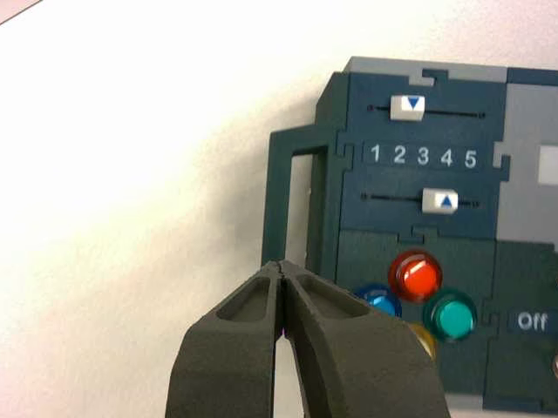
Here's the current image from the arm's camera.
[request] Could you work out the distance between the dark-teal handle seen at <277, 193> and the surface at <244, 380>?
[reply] ~17.5 cm
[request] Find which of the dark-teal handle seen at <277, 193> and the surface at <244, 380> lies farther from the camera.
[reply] the dark-teal handle seen at <277, 193>
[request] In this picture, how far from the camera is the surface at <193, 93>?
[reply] ~32.1 cm
